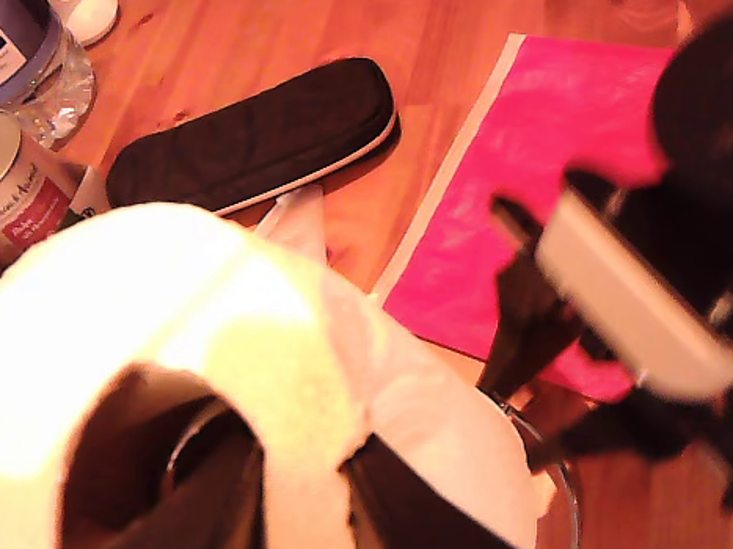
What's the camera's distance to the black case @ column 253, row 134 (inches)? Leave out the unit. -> 21.5
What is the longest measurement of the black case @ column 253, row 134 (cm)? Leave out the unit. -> 23.4
